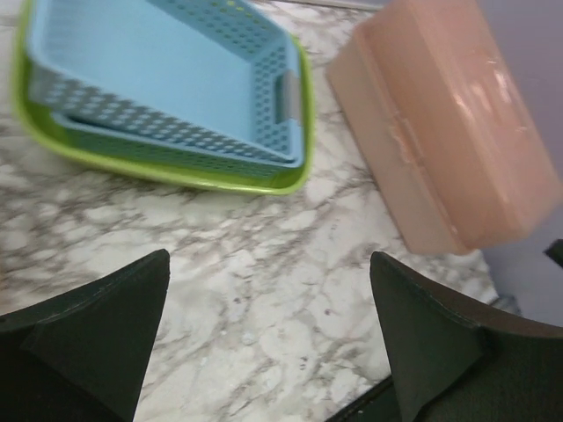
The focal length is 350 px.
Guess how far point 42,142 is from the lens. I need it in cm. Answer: approximately 33.4 centimetres
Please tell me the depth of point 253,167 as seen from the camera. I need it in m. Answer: approximately 0.472 metres
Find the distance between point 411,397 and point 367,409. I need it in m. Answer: approximately 0.511 metres
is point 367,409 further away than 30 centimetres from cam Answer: yes
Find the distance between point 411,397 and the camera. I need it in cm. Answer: approximately 10.3 centimetres
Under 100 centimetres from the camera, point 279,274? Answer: yes
